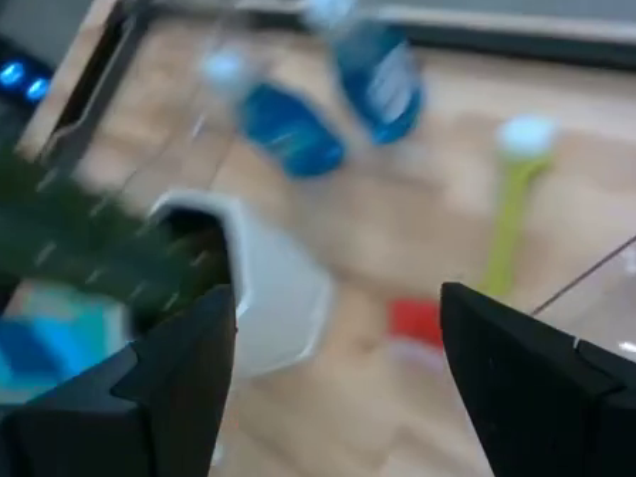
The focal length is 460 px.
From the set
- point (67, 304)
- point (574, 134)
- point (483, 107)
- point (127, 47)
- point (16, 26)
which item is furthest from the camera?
point (16, 26)

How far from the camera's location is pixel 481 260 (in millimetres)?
371

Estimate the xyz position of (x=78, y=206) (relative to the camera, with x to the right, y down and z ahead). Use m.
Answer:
(-0.123, -0.016, 0.233)

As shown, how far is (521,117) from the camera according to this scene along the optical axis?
384mm

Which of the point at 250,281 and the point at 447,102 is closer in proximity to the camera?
the point at 250,281

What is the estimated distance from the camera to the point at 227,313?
93mm

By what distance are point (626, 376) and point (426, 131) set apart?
14.97 inches

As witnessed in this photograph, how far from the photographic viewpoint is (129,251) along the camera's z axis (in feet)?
0.86

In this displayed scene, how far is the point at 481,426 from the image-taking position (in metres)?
0.09

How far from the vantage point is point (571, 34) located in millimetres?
373

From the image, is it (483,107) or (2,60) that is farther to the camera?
(2,60)

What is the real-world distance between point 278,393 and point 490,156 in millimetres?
278

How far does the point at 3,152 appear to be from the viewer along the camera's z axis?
0.668ft

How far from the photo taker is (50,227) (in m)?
0.22

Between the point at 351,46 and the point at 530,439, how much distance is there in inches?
12.02

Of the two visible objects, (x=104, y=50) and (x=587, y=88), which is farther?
(x=104, y=50)

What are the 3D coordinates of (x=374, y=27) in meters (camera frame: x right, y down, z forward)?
(0.041, -0.154, 0.336)

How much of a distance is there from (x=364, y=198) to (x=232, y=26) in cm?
31.6

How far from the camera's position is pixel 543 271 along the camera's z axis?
34.8 centimetres

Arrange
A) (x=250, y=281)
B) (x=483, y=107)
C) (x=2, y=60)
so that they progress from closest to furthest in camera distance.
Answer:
(x=250, y=281) < (x=483, y=107) < (x=2, y=60)

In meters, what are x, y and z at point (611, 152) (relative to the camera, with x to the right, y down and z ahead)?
(0.218, -0.064, 0.347)

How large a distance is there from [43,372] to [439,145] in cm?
43.0

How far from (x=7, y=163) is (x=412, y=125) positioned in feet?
1.07
